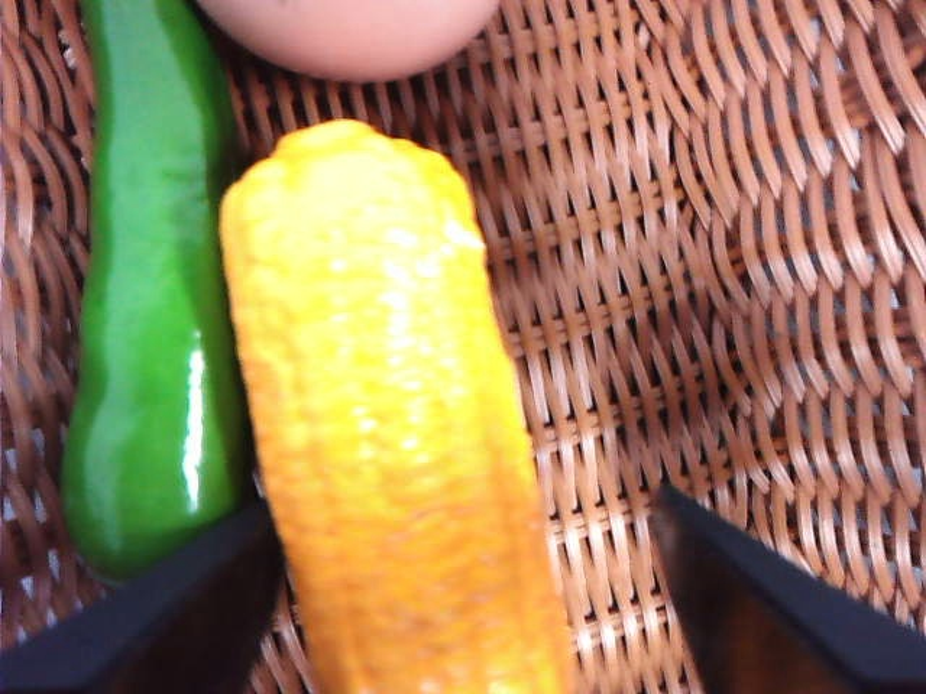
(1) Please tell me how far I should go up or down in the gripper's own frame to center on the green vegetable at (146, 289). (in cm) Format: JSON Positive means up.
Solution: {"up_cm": 4.1}
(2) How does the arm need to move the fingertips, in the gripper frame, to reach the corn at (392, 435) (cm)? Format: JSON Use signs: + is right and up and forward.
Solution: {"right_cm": -1.3, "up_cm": 2.5, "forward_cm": -1.9}
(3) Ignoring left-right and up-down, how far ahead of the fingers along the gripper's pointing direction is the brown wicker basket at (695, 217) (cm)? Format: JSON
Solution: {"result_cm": 4.6}
